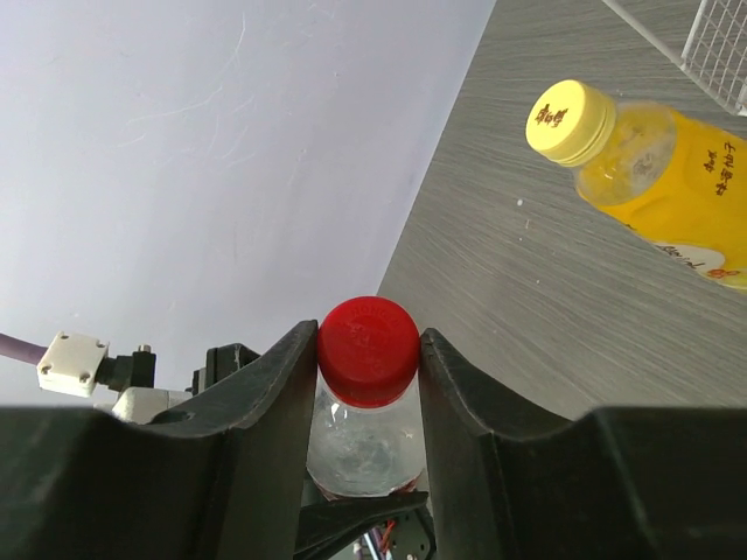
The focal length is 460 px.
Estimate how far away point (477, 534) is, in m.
0.07
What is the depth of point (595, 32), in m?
0.46
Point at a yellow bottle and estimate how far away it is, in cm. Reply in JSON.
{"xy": [665, 172], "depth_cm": 18.3}
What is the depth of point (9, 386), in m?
0.65
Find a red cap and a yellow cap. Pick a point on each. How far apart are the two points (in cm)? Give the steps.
Red cap: pixel (369, 338), depth ~ 13.0 cm
Yellow cap: pixel (572, 119), depth ~ 17.1 cm
Gap in the image plane ~ 10.8 cm
Depth gap = 17.1 - 13.0 = 4.1 cm
Total distance = sqrt(gap in the image plane**2 + depth gap**2) = sqrt(10.8**2 + 4.1**2) = 11.6 cm
